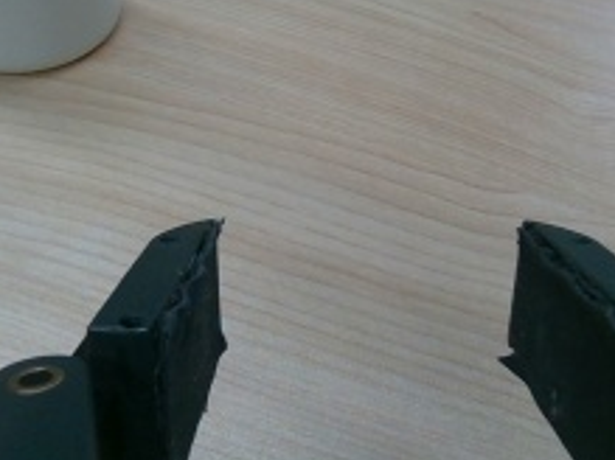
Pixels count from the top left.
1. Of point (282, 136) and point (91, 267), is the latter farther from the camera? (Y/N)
N
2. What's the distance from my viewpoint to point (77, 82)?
8.7in
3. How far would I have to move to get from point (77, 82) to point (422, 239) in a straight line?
5.3in
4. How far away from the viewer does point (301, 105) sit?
8.6in
